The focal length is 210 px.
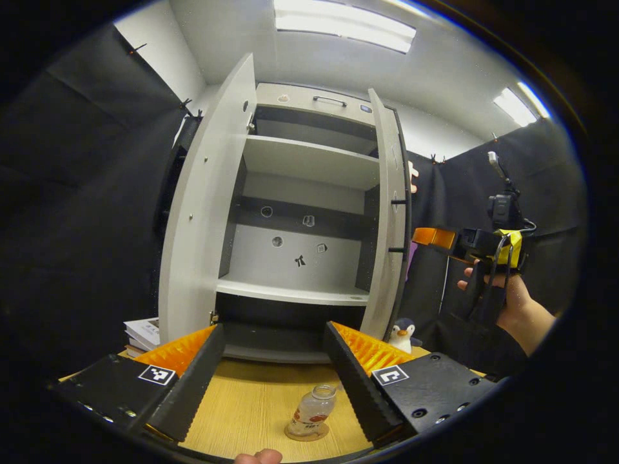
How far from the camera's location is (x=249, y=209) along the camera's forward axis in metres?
0.71

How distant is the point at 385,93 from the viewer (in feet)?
4.68

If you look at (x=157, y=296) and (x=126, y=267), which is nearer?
(x=126, y=267)

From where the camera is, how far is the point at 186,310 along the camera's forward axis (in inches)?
9.09

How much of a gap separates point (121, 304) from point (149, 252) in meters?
0.32

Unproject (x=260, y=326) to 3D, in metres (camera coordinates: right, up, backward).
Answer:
(-0.158, -0.375, -0.634)

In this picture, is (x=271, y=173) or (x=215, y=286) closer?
(x=215, y=286)

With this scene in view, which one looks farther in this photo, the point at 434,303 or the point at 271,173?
the point at 434,303

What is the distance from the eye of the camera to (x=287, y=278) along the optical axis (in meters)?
0.73

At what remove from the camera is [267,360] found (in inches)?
16.49

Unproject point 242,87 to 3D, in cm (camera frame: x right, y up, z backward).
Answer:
(-12.1, 34.0, -30.9)

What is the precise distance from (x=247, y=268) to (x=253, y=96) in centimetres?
63.7

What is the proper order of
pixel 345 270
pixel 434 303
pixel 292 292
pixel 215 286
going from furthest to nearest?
pixel 434 303
pixel 345 270
pixel 292 292
pixel 215 286

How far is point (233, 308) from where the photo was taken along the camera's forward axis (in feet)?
2.12

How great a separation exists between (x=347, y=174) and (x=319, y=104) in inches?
11.28

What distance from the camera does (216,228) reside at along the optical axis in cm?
35.7

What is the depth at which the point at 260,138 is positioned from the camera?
0.49 meters

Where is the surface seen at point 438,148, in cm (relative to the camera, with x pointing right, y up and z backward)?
(119.7, 83.4, -145.1)

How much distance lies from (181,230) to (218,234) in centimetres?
18.5

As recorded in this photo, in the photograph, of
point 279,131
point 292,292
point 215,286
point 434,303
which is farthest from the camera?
point 434,303

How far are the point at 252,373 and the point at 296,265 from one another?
0.46 meters

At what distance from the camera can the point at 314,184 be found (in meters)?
0.77

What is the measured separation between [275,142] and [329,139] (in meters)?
0.27
